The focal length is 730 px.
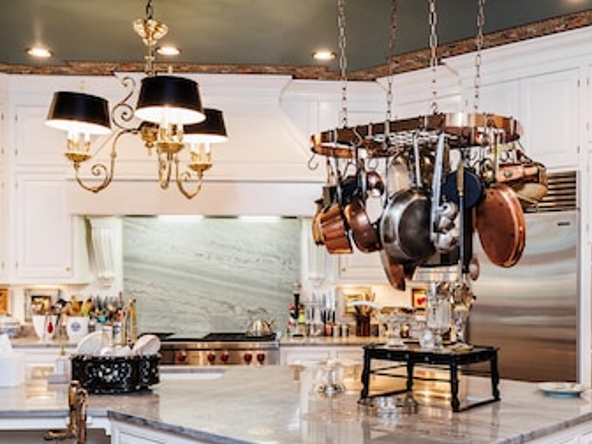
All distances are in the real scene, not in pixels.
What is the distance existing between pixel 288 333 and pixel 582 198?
255cm

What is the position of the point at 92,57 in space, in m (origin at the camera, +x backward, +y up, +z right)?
(-5.31, 1.13, -1.40)

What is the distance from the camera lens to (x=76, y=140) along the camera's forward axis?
127 inches

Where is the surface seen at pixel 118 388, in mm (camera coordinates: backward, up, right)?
(-3082, -702, -738)

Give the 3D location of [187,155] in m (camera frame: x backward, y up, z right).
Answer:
(-5.87, 0.51, -0.84)

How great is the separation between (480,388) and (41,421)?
1.77 metres

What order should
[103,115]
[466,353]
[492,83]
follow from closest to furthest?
[466,353]
[103,115]
[492,83]

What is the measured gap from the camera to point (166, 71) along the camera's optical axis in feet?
18.1

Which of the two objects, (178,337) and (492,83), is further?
(178,337)

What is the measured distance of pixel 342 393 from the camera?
294 cm

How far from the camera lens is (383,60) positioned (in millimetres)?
5228

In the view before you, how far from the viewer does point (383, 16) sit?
427cm

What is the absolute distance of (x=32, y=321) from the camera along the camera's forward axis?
5.88 metres

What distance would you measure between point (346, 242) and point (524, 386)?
3.72 feet

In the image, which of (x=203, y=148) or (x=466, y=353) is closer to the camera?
(x=466, y=353)

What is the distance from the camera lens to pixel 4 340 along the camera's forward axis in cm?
335

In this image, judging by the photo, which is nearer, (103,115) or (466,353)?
(466,353)

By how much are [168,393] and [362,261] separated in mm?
2824

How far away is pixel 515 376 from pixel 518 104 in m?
1.80

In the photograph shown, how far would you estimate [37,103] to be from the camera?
584cm

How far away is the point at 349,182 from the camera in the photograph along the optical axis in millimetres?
2715

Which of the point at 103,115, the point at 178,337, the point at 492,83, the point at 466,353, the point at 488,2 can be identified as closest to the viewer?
the point at 466,353

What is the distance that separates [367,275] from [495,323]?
4.05 feet
